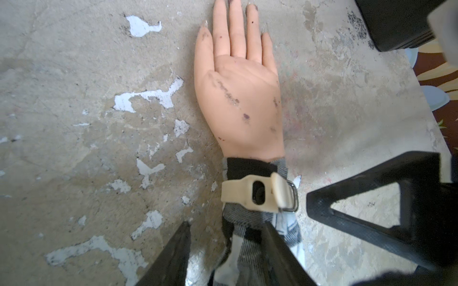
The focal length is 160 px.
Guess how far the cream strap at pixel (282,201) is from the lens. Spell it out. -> four inches
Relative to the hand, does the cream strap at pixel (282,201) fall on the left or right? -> right
